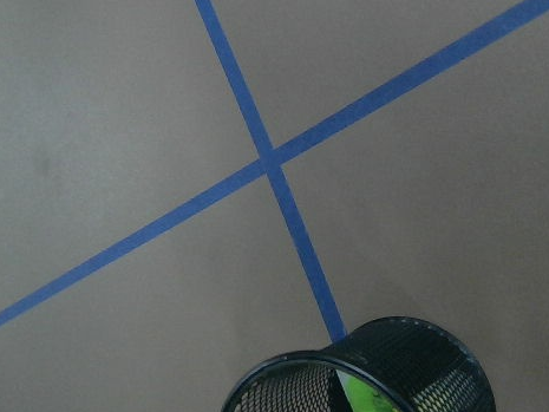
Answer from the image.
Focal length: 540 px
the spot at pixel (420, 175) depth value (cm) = 26.5
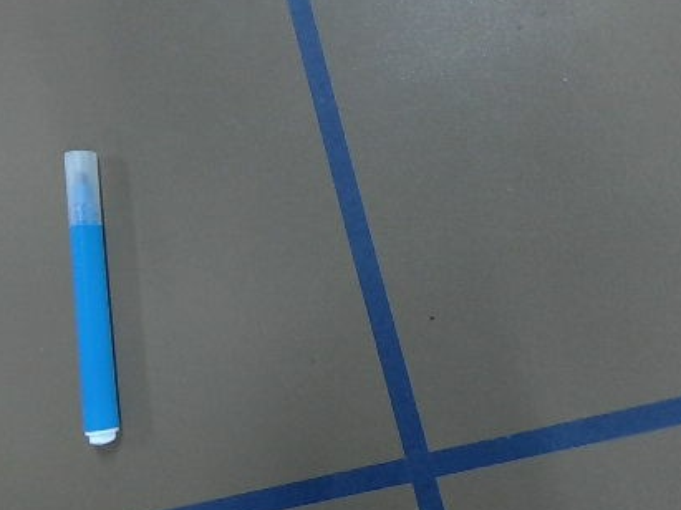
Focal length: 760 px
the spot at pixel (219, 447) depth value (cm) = 33.9
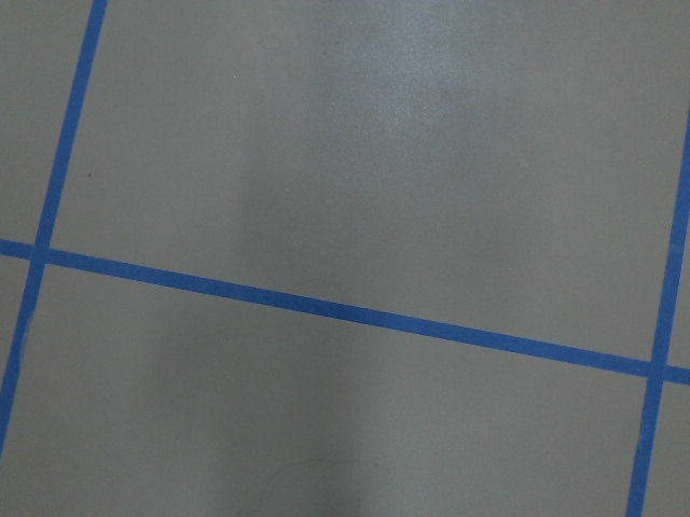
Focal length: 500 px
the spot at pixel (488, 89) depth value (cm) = 32.8
